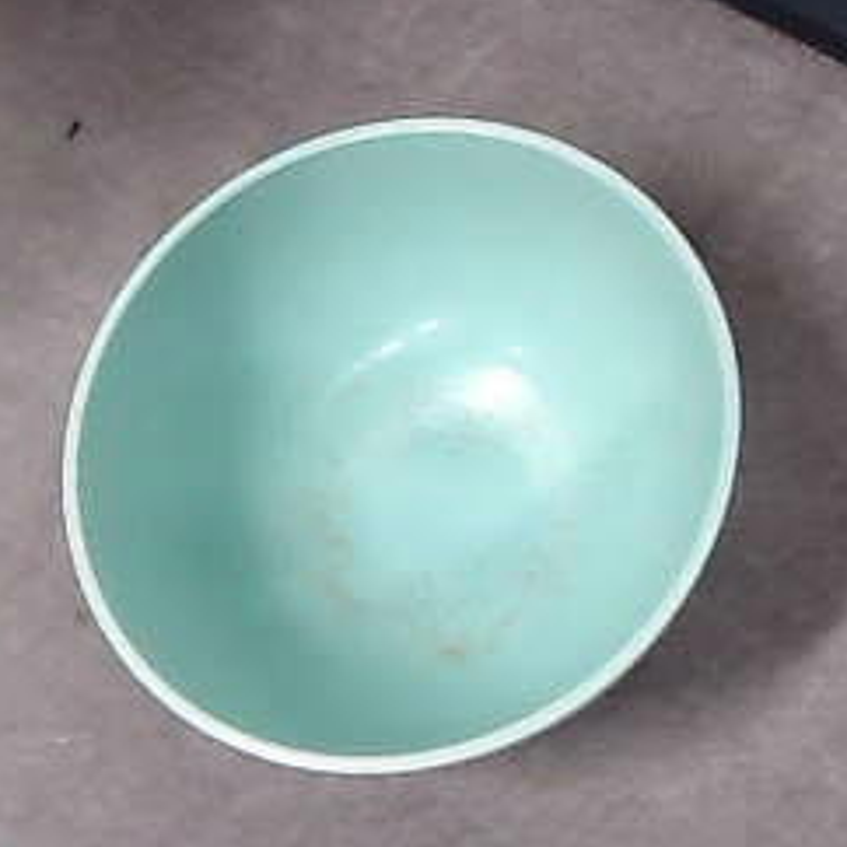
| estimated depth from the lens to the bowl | 330 mm |
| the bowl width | 120 mm |
